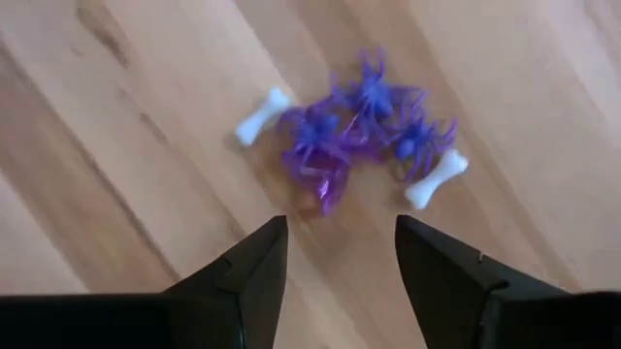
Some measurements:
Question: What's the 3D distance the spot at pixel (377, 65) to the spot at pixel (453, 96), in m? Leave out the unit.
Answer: 0.031

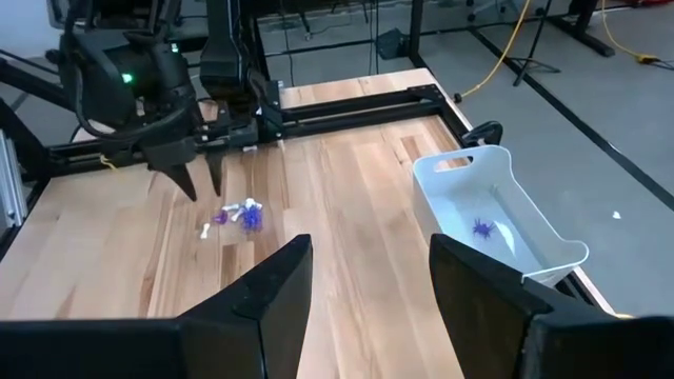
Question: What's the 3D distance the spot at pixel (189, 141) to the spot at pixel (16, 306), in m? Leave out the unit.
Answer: 0.334

